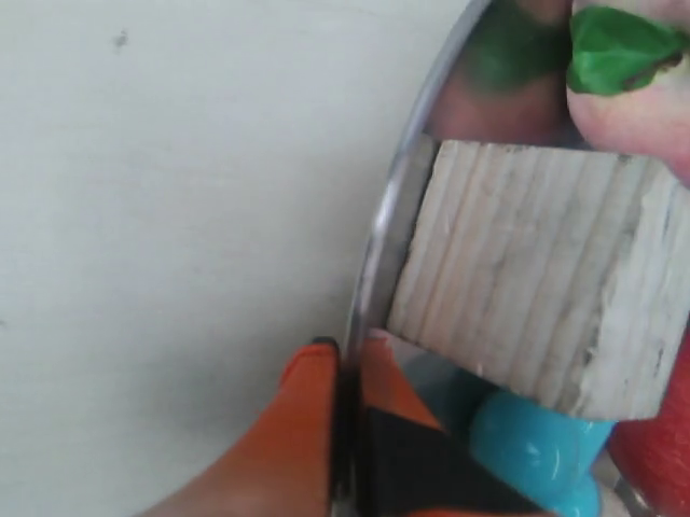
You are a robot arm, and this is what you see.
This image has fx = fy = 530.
> What's the camera depth reading for pixel x=272, y=292 (millimetres)?
200 mm.
> What's the distance from my viewpoint to pixel x=205, y=275 (millimetres)?
186 mm.
> How far away does pixel x=248, y=242 sit from the point where this was shot (millimetres)?
194 mm.
> Determine whether pixel x=369, y=54 is positioned at a distance of less than 400 mm from the camera. Write 1 for yes and 0 for no.
1
